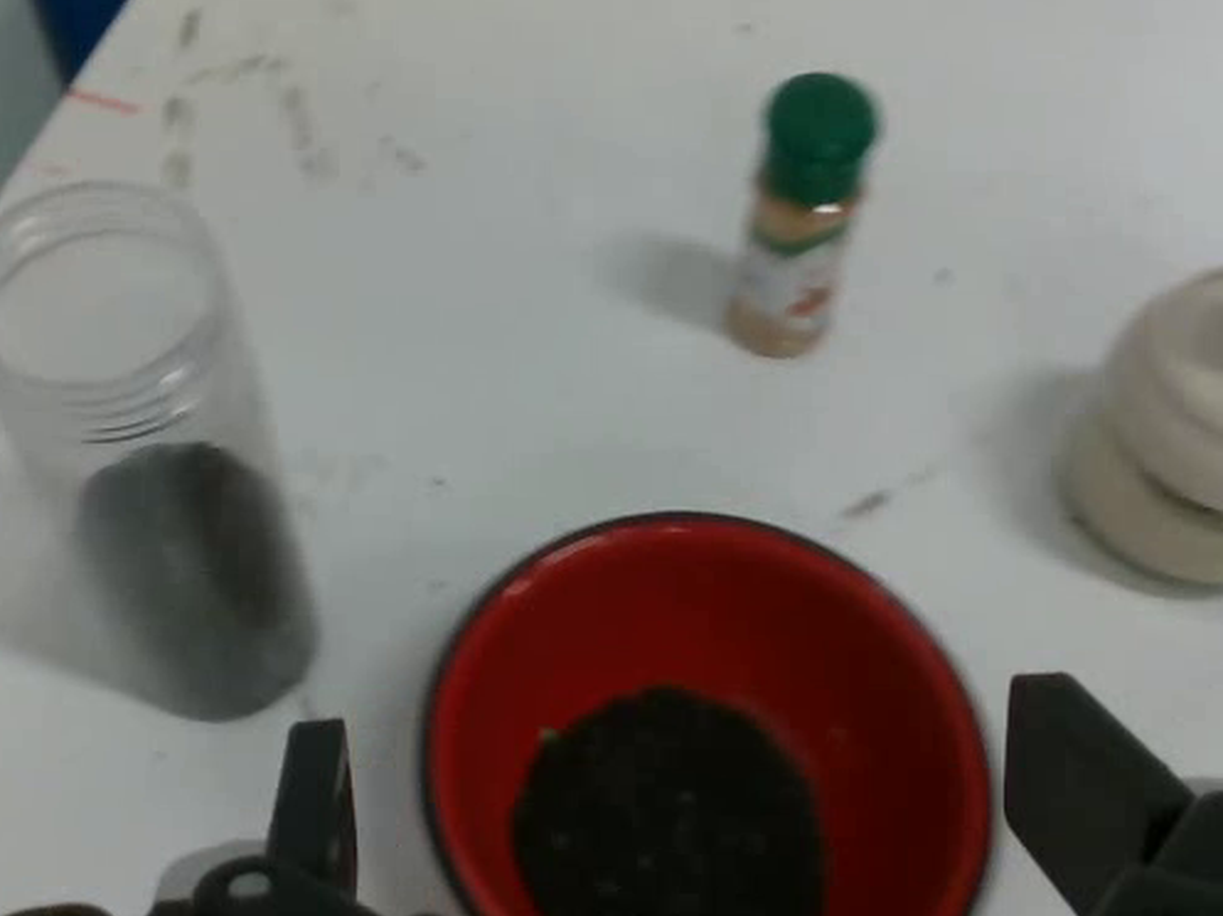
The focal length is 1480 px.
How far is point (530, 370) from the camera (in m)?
0.539
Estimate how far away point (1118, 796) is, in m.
0.155
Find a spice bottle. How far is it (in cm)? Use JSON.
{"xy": [803, 212], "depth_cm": 47.4}
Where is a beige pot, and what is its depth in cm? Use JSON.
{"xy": [1160, 437], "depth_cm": 43.5}
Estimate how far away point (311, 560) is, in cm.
50.4
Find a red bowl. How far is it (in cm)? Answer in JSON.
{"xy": [727, 735], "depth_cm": 45.4}
